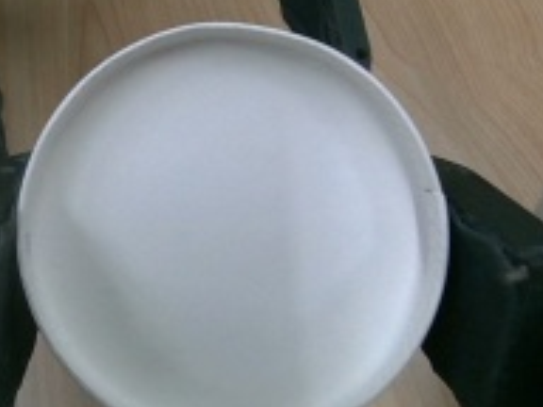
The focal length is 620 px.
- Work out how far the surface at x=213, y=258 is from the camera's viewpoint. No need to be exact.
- 8 centimetres
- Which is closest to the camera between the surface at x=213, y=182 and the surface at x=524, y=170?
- the surface at x=213, y=182
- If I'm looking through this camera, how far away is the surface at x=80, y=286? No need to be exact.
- 8 centimetres
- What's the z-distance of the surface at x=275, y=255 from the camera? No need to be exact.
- 8 centimetres
